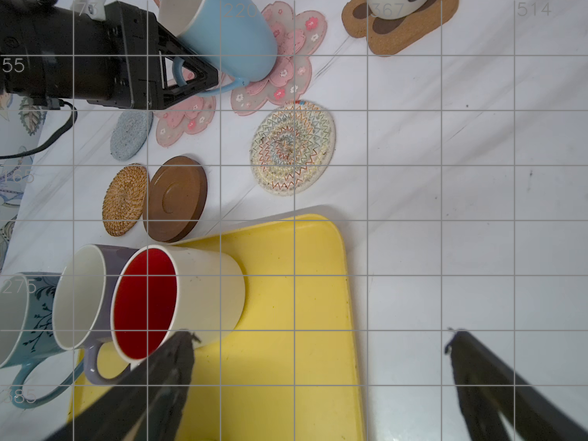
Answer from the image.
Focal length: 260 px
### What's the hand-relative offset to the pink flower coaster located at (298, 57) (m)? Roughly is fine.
0.02 to the left / 0.09 up / 0.29 forward

